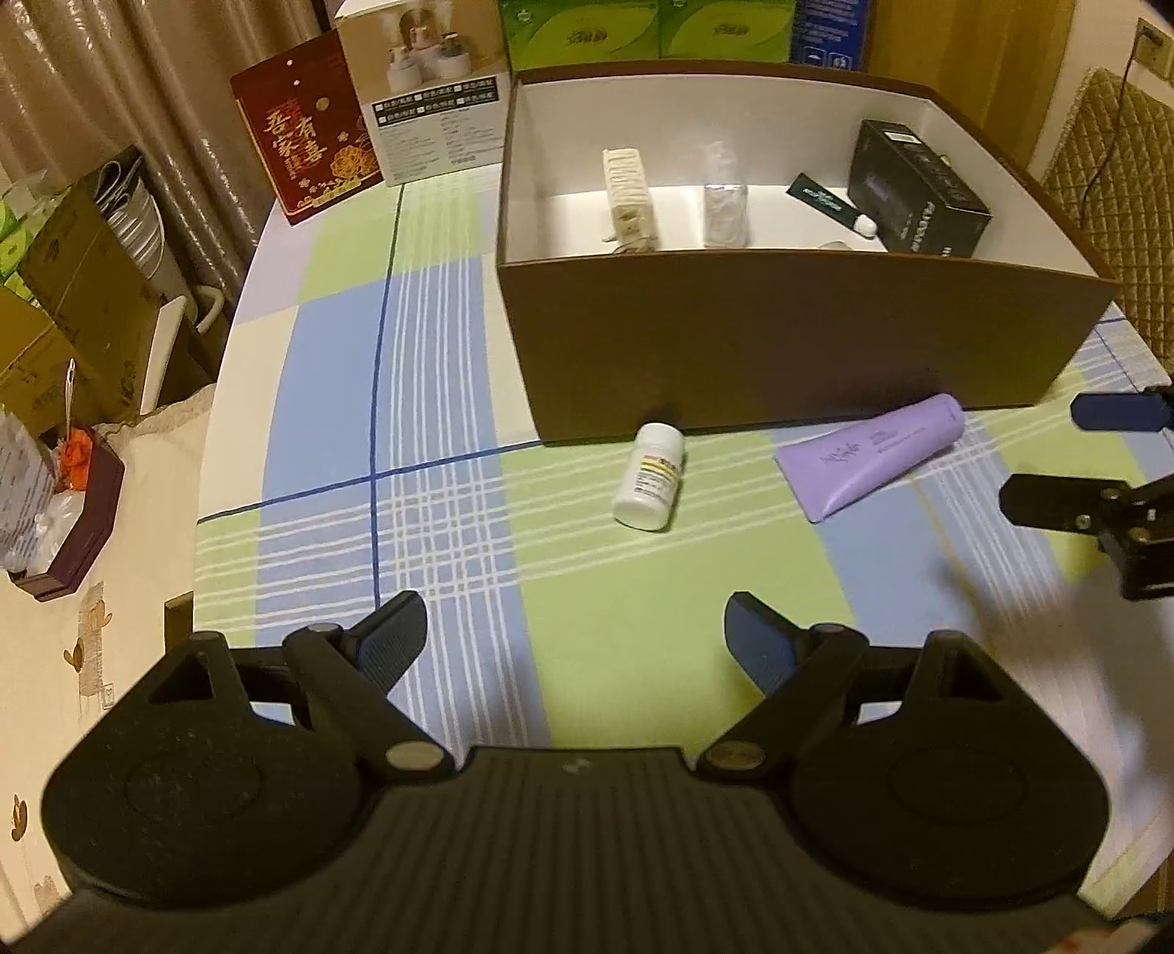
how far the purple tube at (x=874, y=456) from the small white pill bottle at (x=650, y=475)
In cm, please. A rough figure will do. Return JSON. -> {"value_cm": 12}
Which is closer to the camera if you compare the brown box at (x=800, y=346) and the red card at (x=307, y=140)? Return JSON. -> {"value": "brown box"}
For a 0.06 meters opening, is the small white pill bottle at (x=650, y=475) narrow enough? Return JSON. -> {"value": true}
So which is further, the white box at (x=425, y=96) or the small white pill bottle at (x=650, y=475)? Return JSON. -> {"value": "white box"}
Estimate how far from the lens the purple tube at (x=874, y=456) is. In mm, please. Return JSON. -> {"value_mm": 253}
